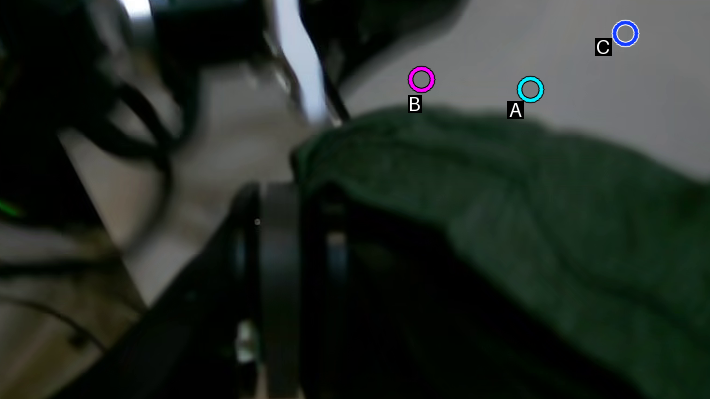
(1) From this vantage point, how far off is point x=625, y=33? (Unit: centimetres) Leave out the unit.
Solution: 30.5
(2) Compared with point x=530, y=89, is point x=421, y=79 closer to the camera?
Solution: no
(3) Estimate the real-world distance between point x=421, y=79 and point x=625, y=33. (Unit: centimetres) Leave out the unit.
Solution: 12.5
